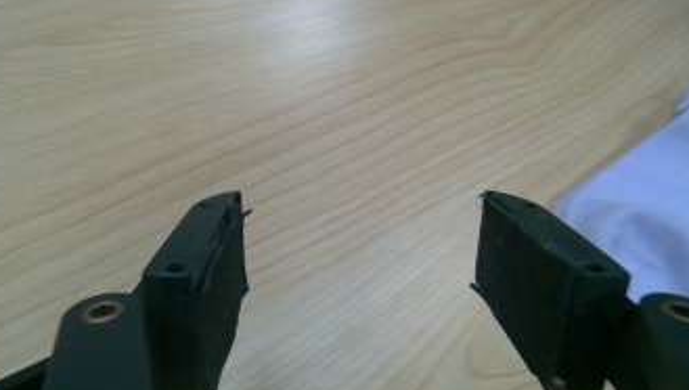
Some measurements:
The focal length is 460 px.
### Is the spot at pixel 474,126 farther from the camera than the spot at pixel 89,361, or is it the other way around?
The spot at pixel 474,126

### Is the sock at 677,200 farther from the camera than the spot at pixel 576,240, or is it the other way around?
The sock at 677,200

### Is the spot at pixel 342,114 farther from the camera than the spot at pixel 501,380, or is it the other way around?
The spot at pixel 342,114

